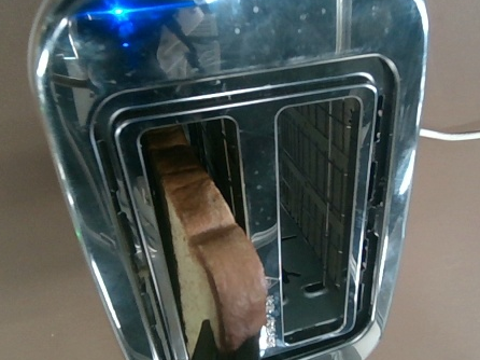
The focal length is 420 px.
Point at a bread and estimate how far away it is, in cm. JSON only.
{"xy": [221, 276], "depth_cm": 13.6}
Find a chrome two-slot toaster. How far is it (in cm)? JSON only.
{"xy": [276, 46], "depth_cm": 14.4}
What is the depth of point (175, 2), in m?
0.13
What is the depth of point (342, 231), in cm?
21.9
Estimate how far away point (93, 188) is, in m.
0.15
